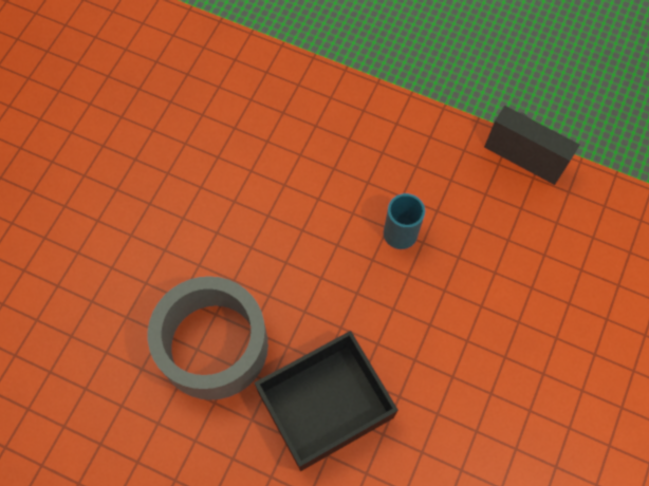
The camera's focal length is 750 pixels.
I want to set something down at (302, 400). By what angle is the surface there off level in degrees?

0

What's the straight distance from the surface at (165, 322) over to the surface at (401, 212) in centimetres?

24.1

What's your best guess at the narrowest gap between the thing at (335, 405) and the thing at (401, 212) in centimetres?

10.3

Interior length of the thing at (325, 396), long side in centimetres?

8.7

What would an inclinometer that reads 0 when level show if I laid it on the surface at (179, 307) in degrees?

90

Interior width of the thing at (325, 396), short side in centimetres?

7.2

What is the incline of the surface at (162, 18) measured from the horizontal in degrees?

0

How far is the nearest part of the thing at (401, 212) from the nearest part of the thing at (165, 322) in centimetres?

14.0

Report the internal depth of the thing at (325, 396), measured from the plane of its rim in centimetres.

3.8

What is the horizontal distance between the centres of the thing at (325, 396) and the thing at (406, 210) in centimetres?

18.1

